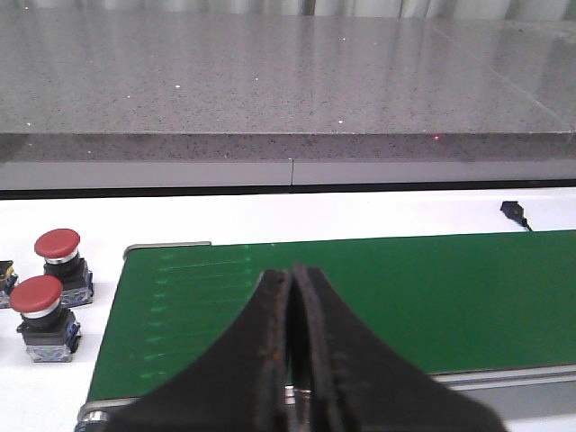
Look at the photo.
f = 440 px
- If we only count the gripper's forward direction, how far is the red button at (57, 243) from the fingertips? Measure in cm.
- Around 27.3 centimetres forward.
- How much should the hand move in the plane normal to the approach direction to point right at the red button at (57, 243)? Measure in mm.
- The in-plane displacement from the gripper axis to the red button at (57, 243) amounts to 207 millimetres to the left and 110 millimetres down.
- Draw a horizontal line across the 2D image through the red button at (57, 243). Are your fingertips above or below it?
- The fingertips appear below the red button at (57, 243) in the 2D image.
